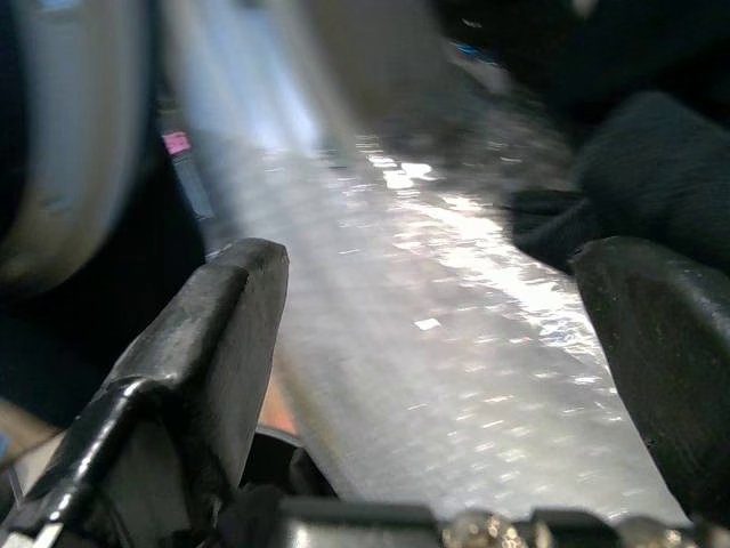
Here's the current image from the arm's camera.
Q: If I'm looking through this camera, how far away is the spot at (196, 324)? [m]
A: Around 0.062 metres
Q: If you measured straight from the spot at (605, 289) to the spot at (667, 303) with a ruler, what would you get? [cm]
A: Around 1.9 centimetres
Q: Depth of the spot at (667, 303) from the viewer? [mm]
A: Around 70 millimetres
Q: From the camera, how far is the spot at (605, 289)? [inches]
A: Around 3.5 inches
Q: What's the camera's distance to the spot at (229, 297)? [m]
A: Around 0.068 metres
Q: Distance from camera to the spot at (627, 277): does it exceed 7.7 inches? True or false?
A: False
